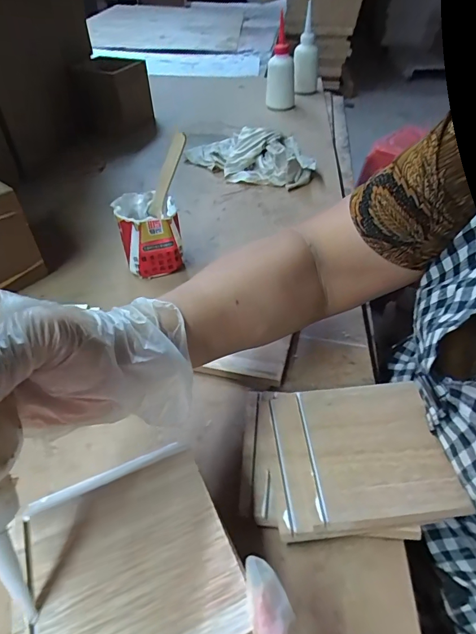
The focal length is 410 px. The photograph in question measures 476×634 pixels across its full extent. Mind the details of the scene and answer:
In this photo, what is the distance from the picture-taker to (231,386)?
36.1cm

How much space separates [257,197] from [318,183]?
10.4 centimetres

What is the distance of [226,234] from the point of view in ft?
1.812

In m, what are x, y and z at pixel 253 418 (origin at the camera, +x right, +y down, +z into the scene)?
(0.013, 0.083, 0.334)

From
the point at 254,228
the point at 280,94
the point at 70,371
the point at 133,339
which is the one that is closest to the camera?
the point at 70,371

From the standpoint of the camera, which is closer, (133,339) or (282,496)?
(133,339)

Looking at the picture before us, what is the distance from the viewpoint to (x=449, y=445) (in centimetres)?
25.9

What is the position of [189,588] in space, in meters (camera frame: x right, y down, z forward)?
(-0.025, 0.137, 0.208)

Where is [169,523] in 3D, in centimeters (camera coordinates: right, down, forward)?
(-3.9, 11.6, 23.0)

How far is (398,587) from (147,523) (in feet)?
0.512

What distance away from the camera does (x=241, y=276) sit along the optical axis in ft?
0.966

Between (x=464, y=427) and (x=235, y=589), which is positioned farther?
(x=464, y=427)

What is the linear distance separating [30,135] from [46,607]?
846 mm

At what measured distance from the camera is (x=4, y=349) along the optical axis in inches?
6.57

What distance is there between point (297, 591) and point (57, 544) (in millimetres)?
144

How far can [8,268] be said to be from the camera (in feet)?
1.459

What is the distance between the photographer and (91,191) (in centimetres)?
64.2

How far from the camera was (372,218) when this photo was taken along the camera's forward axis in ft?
0.969

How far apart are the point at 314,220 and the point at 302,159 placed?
1.147ft

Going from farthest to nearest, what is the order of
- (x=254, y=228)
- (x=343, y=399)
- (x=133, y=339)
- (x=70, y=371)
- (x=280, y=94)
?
(x=280, y=94) → (x=254, y=228) → (x=343, y=399) → (x=133, y=339) → (x=70, y=371)

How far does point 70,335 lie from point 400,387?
263mm

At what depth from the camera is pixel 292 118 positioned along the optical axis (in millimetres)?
876

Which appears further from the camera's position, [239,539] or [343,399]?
[343,399]
